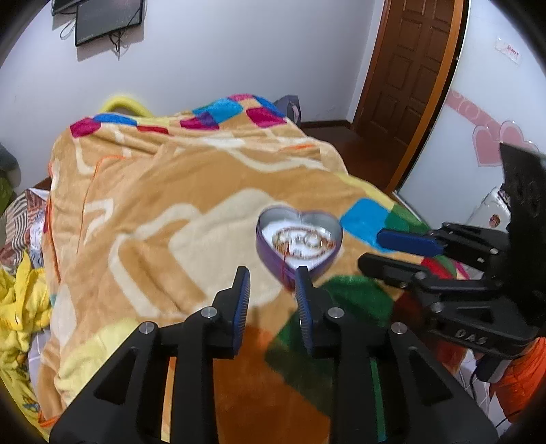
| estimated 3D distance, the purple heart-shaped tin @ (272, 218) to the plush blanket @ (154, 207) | 16 cm. |
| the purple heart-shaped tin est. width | 9 cm. |
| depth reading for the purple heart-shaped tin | 26 cm. |
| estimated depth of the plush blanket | 26 cm. |
